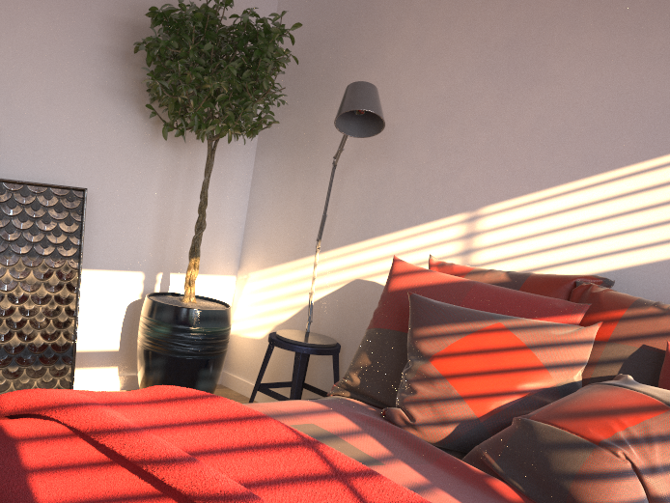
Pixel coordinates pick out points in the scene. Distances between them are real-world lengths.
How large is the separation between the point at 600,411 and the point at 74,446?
4.13 ft

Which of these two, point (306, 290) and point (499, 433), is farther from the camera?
point (306, 290)

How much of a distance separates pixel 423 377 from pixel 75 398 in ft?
3.60

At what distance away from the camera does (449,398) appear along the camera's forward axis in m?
2.53

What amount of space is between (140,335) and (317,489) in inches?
94.9

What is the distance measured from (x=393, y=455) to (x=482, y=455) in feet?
0.79

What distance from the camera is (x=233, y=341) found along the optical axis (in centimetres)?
472

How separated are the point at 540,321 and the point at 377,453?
0.82 m

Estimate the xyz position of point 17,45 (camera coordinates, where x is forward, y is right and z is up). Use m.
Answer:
(3.66, -1.38, 0.90)

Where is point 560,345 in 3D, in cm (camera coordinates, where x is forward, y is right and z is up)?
(265, 69, -29)

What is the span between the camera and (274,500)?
168cm

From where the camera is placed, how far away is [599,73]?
3246mm

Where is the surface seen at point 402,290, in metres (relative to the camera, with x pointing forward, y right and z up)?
(3.08, 0.24, -0.14)

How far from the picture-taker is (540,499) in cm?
206

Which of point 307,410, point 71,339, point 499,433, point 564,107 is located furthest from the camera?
point 71,339

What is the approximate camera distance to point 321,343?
3810 millimetres

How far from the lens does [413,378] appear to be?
8.70 ft

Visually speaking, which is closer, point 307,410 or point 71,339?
point 307,410

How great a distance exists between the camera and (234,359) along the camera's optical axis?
470cm

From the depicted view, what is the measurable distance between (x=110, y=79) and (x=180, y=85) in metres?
0.37

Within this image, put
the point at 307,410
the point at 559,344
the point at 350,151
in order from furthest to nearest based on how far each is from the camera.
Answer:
the point at 350,151, the point at 559,344, the point at 307,410

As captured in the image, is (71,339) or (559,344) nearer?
(559,344)

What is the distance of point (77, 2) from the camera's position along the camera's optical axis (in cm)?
382
